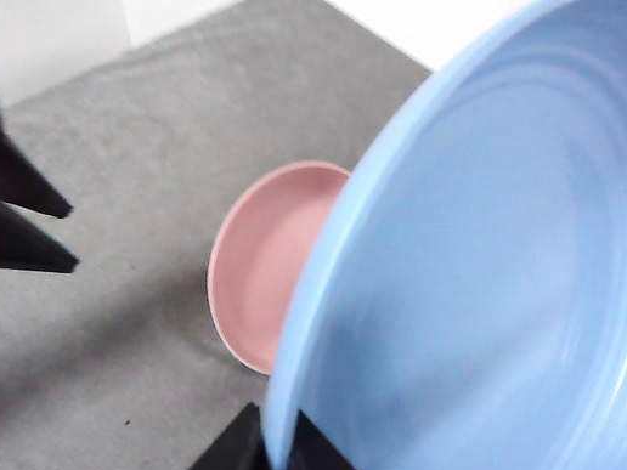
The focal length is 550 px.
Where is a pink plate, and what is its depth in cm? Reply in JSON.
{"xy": [267, 231], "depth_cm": 50.4}
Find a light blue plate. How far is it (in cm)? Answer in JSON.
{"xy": [465, 340], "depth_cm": 17.6}
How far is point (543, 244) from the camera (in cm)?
18.2
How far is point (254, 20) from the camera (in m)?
0.864
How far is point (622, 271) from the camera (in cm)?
19.9
